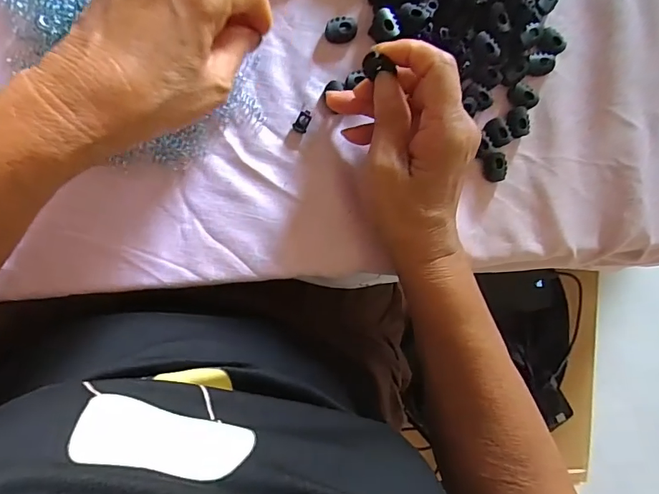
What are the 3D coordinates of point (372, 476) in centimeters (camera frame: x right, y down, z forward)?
(2.1, 11.2, 22.5)

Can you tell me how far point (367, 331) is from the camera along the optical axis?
449 mm

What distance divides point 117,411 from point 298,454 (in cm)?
8.9

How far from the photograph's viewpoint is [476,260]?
0.354 meters

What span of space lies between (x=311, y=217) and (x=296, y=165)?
38 mm

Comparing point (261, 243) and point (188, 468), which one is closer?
point (188, 468)

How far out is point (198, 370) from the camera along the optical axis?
265 millimetres

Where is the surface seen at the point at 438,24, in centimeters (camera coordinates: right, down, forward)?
(7.8, -15.9, 32.8)

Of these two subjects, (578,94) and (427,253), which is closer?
(427,253)

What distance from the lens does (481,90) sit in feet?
1.109

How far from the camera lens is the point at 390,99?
0.913 ft

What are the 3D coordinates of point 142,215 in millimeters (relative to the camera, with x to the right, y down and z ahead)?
(-126, -21, 310)

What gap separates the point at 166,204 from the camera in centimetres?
31.2

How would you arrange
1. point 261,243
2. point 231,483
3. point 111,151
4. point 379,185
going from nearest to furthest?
point 231,483, point 111,151, point 379,185, point 261,243

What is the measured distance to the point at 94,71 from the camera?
0.661 feet

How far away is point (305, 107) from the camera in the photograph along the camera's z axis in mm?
325

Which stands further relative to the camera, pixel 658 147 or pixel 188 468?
pixel 658 147

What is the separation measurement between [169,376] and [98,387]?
0.038 metres

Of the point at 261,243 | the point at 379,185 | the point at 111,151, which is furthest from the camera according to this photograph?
the point at 261,243

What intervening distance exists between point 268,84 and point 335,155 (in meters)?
0.067

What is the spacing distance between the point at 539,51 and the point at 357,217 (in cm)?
18.9

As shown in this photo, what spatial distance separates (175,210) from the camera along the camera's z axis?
31.3 centimetres

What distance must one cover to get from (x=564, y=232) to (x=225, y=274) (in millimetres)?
257
